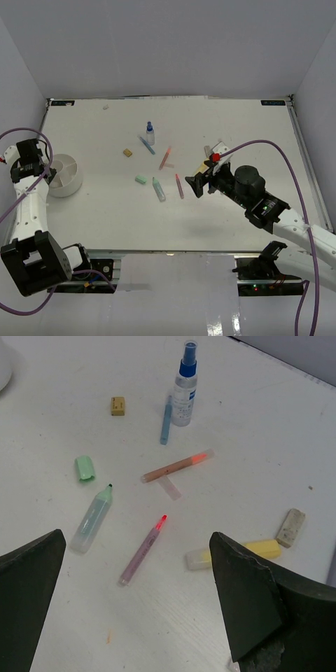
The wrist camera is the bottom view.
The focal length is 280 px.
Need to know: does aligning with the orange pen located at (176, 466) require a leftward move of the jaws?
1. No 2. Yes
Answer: 1
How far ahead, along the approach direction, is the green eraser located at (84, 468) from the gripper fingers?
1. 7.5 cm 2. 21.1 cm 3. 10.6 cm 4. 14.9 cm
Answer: 2
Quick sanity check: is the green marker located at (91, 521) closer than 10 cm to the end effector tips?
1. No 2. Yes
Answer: 1
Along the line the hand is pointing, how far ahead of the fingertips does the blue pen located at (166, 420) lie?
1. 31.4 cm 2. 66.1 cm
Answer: 1
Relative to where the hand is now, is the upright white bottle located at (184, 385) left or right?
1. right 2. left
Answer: 1
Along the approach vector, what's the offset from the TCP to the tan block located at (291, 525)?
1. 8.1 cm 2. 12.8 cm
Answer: 2
